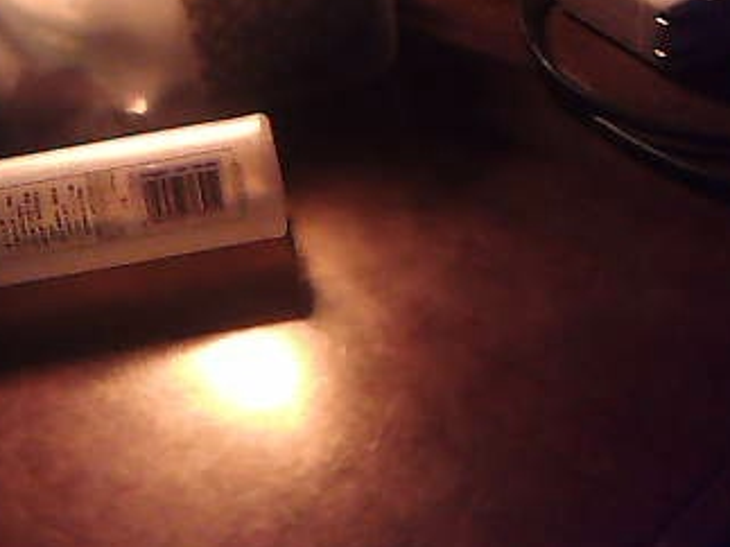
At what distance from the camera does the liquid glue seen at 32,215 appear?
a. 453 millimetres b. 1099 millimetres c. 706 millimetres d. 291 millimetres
d

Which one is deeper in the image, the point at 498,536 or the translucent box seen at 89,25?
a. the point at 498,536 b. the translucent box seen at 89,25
b

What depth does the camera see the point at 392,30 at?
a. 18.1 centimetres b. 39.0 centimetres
b

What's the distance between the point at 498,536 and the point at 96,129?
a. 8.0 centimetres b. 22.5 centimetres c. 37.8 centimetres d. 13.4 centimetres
b

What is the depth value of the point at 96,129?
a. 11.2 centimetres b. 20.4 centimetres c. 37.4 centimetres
c

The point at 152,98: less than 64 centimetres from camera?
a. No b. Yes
b

